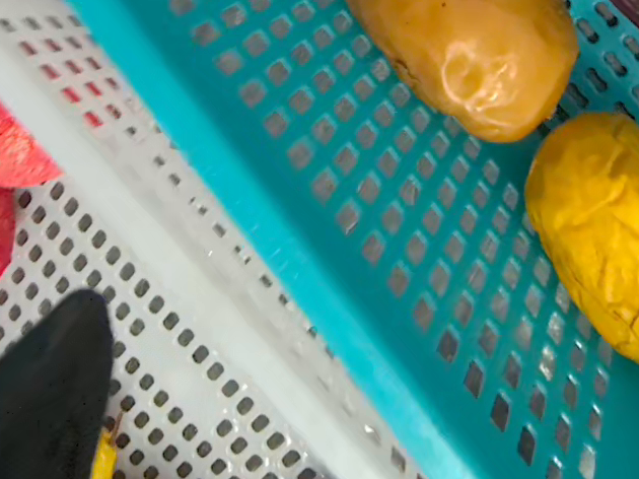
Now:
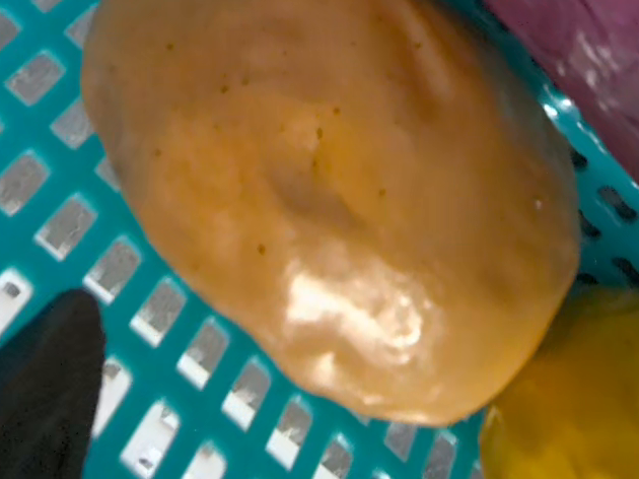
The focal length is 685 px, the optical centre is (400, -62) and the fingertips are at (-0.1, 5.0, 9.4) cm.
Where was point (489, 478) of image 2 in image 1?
[527, 189]
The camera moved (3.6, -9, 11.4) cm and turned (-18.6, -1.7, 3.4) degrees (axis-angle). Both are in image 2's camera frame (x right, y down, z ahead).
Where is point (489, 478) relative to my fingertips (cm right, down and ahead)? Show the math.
Match in image 1: (527, 189)
Lens distortion: small
With the camera's turn undone = (527, 189) rotated by (18.6, 1.7, -3.4) degrees = (548, -51)
Disparity in y = -51 − 478 = -529 px
Pixels from centre = -51 − (-62) = 11 px
Depth = (focal length × move down − pixels from centre × move ahead) / disparity = (685 × (-9) − 11 × 11.4) / (-529) = (-6165 − 125.4) / (-529) = -6290.4 / (-529) = 11.9 cm
Right of the camera ≈ 1.5 cm
Down from the camera ≈ 8.8 cm
From the fingertips = (right, down, depth) − fingertips = (1.5, 8.8, 11.9) − (-0.1, 5.0, 9.4) = (1.6, 3.8, 2.5) cm
Between the fingers? no
